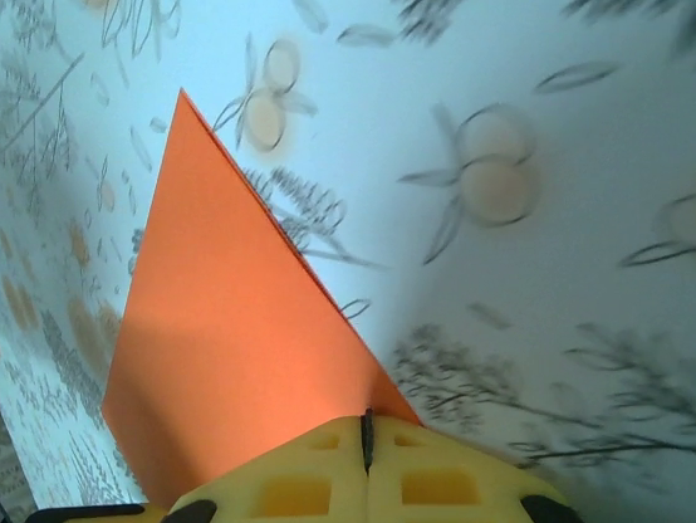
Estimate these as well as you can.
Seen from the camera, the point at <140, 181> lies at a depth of 5.4 inches.
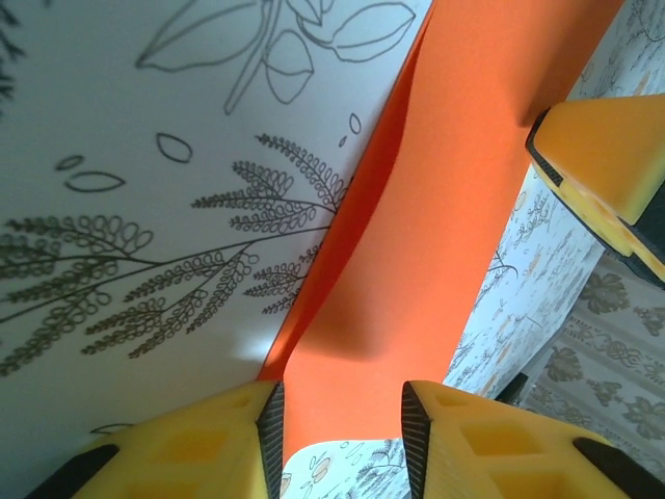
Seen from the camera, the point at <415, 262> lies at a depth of 4.6 inches.
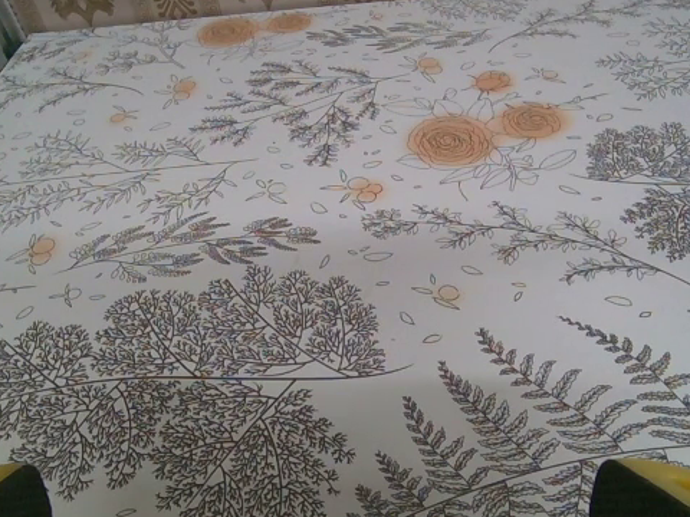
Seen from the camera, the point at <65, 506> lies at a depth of 6.4 inches.
